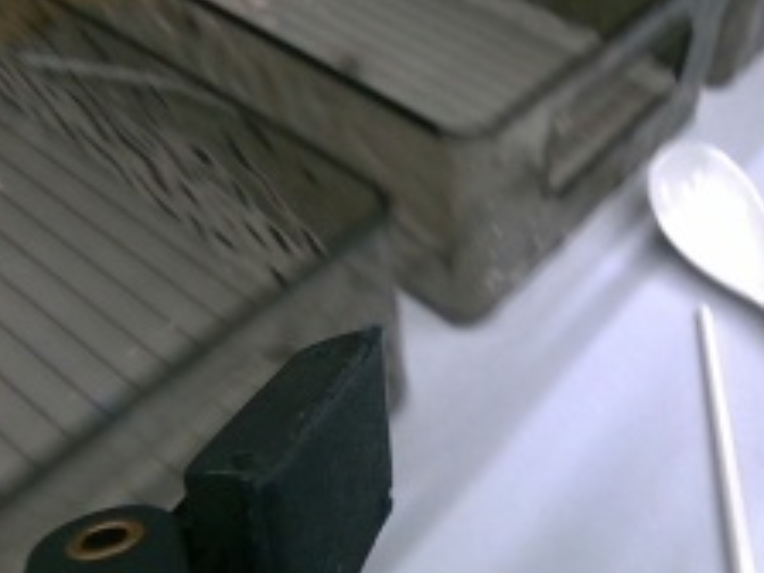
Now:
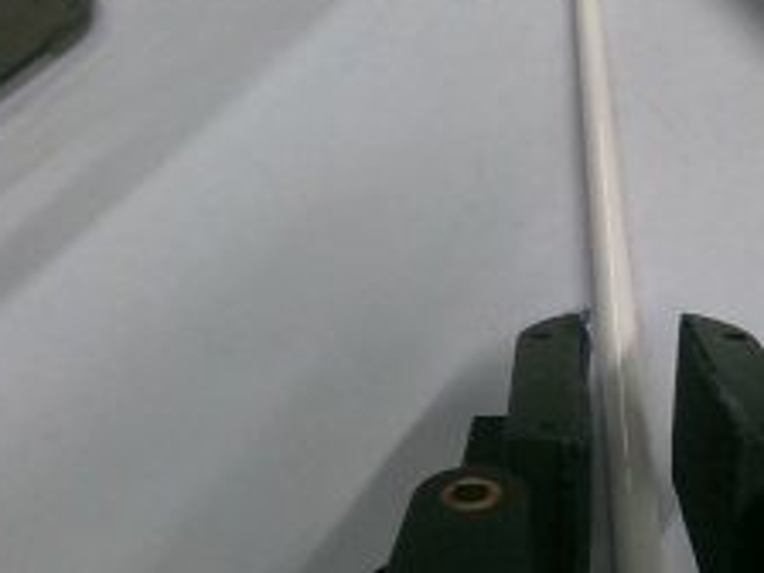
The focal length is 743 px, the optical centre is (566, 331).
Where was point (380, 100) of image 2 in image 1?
[585, 457]
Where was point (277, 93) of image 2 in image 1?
[520, 451]
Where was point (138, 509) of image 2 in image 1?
out of view
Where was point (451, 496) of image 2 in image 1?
on the gripper
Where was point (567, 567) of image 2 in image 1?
on the gripper
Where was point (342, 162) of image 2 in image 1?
[565, 502]
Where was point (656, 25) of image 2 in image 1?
[761, 401]
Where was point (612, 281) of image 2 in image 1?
out of view
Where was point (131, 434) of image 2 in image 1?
out of view
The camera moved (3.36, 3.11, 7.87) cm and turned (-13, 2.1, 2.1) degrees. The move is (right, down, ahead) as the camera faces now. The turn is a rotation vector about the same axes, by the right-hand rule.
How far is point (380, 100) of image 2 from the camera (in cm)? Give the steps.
In image 1: (585, 457)
Lens distortion: small
Without the rotation = (585, 457) rotated by (13, -2.1, -2.1) degrees = (559, 287)
Disparity in y = 287 - 100 = 187 px
Pixels from centre = 287 - 331 = -44 px
Depth = (focal length * move down - pixels from centre * move ahead) / disparity = (743 * 3.11 - (-44) * 7.87) / 187 = (2310.73 - (-346.28)) / 187 = 2657.01 / 187 = 14.2 cm
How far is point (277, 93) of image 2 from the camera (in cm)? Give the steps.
In image 1: (520, 451)
Lens distortion: small
Without the rotation = (520, 451) rotated by (13, -2.1, -2.1) degrees = (494, 284)
Disparity in x = 494 - 277 = 217 px
Pixels from centre = 494 - 566 = -72 px
Depth = (focal length * move right - pixels from centre * move ahead) / disparity = (743 * 3.36 - (-72) * 7.87) / 217 = (2496.48 - (-566.64)) / 217 = 3063.12 / 217 = 14.1 cm
